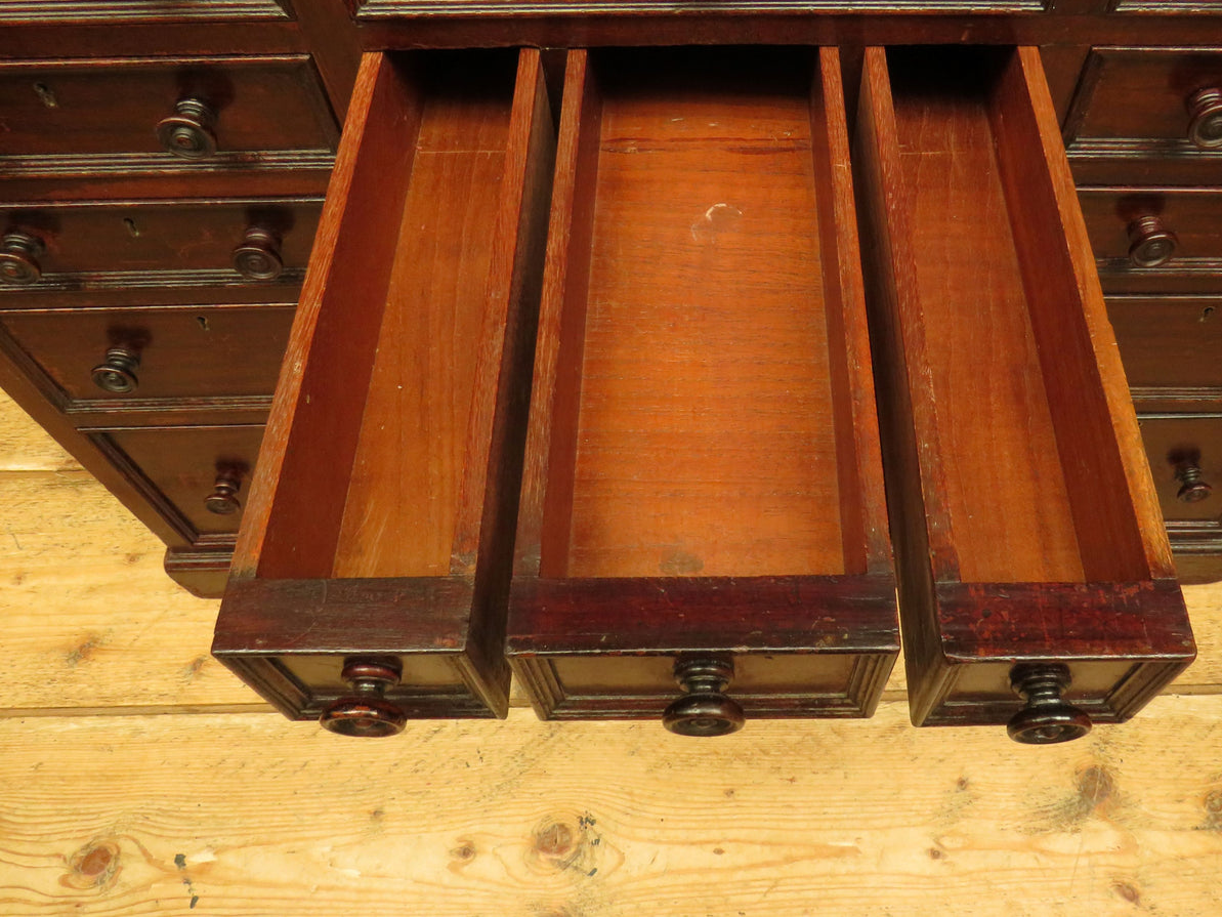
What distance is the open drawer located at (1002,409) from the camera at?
72.6 cm.
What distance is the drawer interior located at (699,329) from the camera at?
74.6 cm.
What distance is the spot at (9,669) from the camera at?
113.4 cm.
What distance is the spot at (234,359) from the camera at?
101.5 cm.
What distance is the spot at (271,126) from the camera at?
79.2 cm.
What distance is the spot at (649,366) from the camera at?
73.6 cm.
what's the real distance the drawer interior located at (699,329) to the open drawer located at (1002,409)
18.0 cm.
